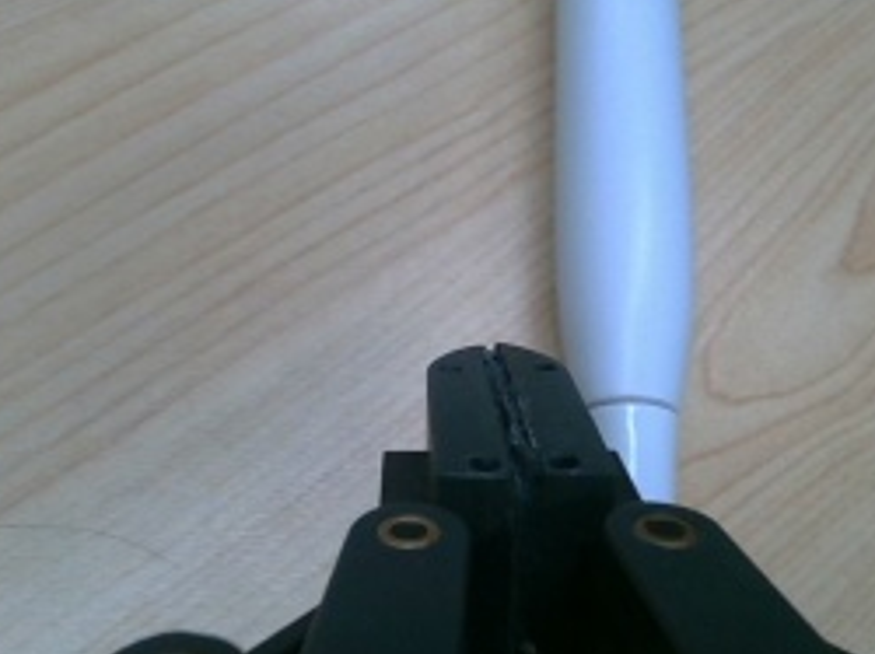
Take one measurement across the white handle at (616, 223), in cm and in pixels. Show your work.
Real size ≈ 2.4 cm
Edges: (558, 223), (691, 223)
Apparent size = 691 - 558 = 133 px
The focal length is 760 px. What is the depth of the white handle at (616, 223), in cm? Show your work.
Distance = focal length × real size / apparent size = 760 × 2.4 / 133 = 13.7 cm
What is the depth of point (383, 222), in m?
0.15
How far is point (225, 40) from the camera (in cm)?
16.5
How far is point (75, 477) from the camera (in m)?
0.13
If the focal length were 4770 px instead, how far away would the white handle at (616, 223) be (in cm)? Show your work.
Distance = focal length × real size / apparent size = 4770 × 2.4 / 133 = 86.1 cm
